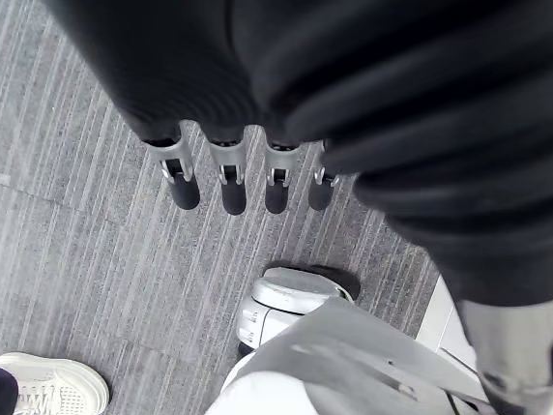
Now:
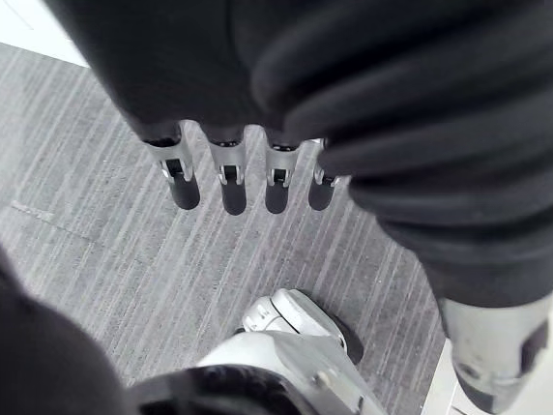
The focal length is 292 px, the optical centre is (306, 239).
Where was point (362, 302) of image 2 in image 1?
[350, 248]
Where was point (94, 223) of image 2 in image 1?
[55, 183]
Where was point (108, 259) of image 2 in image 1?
[78, 222]
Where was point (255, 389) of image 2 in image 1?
moved
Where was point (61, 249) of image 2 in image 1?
[26, 213]
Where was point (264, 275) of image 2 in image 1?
[245, 227]
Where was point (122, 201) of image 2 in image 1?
[80, 155]
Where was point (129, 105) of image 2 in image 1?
on the gripper
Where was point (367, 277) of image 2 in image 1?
[356, 222]
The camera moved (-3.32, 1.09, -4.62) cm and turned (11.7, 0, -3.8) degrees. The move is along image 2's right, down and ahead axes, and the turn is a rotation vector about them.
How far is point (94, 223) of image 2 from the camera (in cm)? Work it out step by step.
Match in image 1: (55, 183)
Lens distortion: small
Without the rotation = (55, 183) rotated by (-11.7, 0, 3.8) degrees = (63, 227)
Shift in x = 63 - 94 = -31 px
Pixels from centre = 63 - 306 = -243 px
Depth = (focal length * move right - pixels from centre * move ahead) / shift = (292 * (-3.32) - (-243) * (-4.62)) / (-31) = (-969.44 - 1122.66) / (-31) = -2092.1 / (-31) = 67.5 cm
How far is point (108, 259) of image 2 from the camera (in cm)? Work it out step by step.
Match in image 1: (78, 222)
Lens distortion: small
Without the rotation = (78, 222) rotated by (-11.7, 0, 3.8) degrees = (77, 267)
Shift in x = 77 - 108 = -31 px
Pixels from centre = 77 - 306 = -229 px
Depth = (focal length * move right - pixels from centre * move ahead) / shift = (292 * (-3.32) - (-229) * (-4.62)) / (-31) = (-969.44 - 1057.98) / (-31) = -2027.42 / (-31) = 65.4 cm
